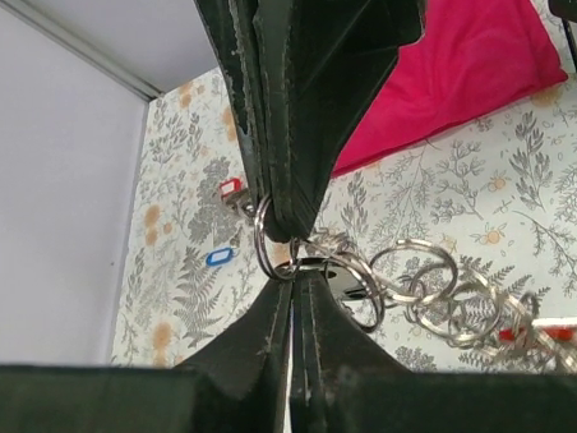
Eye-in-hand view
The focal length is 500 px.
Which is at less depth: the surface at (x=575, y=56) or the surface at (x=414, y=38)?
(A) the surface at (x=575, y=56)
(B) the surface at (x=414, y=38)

(B) the surface at (x=414, y=38)

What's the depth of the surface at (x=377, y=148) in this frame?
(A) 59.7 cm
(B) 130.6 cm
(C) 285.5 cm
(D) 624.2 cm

(A) 59.7 cm

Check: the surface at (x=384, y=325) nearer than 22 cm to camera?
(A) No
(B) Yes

(A) No

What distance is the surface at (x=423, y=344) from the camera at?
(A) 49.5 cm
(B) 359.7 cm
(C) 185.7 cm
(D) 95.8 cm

(A) 49.5 cm

